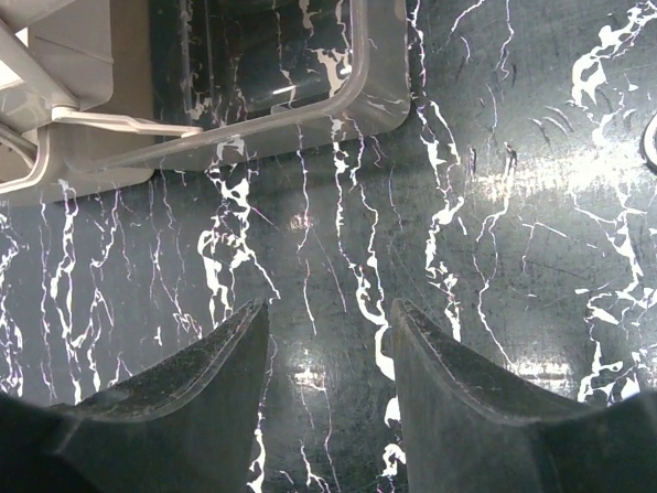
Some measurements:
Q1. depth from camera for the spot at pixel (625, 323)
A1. Depth: 246 mm.

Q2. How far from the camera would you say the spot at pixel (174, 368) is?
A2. It's roughly 91 mm from the lens.

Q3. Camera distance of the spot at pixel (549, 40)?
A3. 263 mm.

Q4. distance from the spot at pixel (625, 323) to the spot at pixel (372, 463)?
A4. They're about 179 mm apart.

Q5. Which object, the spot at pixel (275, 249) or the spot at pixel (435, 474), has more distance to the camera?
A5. The spot at pixel (275, 249), it's more distant.

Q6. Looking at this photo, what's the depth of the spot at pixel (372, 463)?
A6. 318 mm or so.

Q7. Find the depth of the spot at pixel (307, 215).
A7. Looks like 342 mm.

